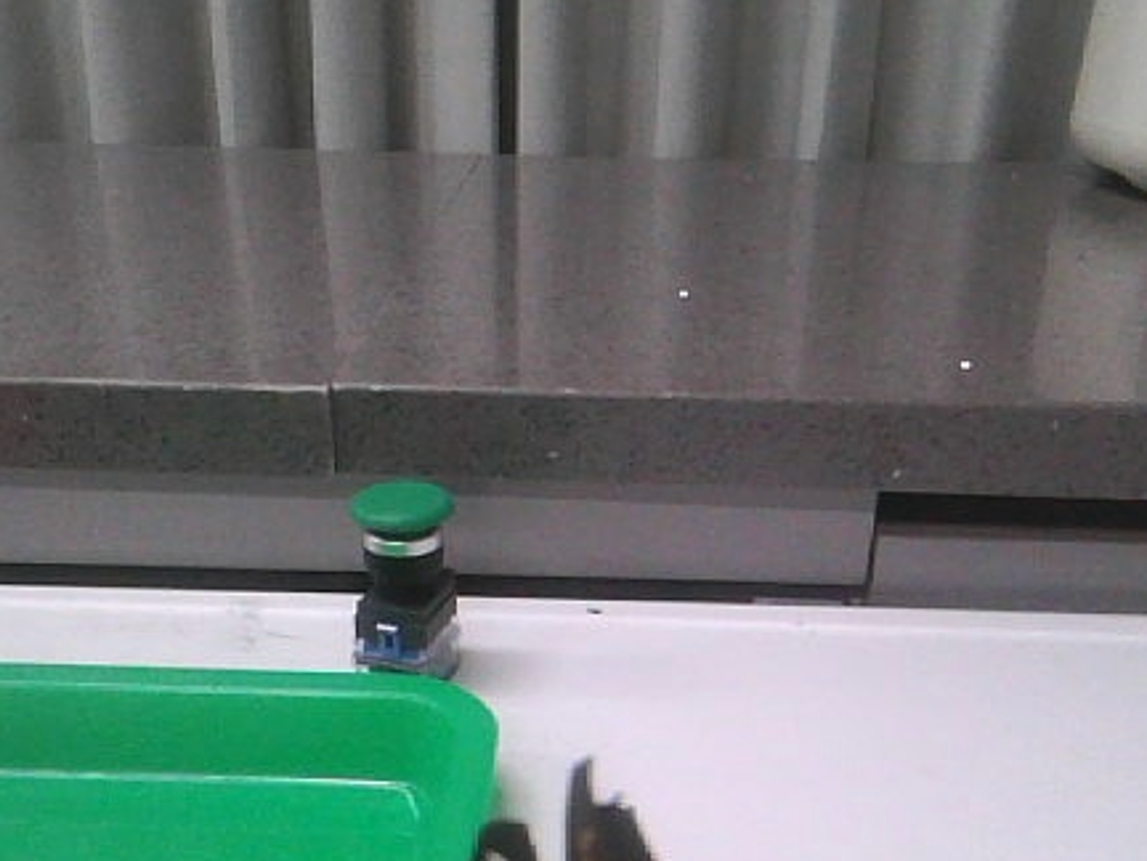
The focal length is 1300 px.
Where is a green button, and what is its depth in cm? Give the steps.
Pixel: (399, 508)
Edge pixels: (351, 508), (452, 508)
Size in pixels = 452 - 351 = 101 px
True size ~ 3.5 cm
Depth = focal length * true size / size in pixels = 1300 * 3.5 / 101 = 45.0 cm
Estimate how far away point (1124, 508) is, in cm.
53.9
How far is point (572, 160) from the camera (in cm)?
99.4
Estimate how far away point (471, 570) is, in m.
0.567
